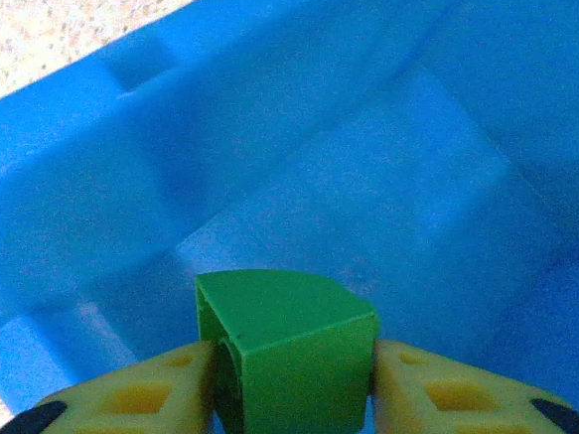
1. Camera distance of the spot at pixel (264, 174)? (in metres) Roughly is fine. Digits only.
0.18
2. Depth to the spot at pixel (466, 384), please. (in metres) Roughly is fine. Digits only.
0.07
3. Distance of the spot at pixel (574, 345) from the lens? (in metres) Roughly is fine. Digits only.
0.14
4. How far does the camera sit from the spot at pixel (317, 166)? (in metres) Roughly is fine. Digits only.
0.19
5. I'd like to know the distance between the spot at pixel (337, 305) and the spot at pixel (466, 384). (in metres) Roughly is fine. Digits only.
0.03
6. How far into the scene is the spot at pixel (29, 188), counting from the camera? (in metres) Roughly is fine. Digits only.
0.06
7. At what distance from the camera does the spot at pixel (40, 69) appear? (in metres) Roughly is fine. Digits only.
0.17
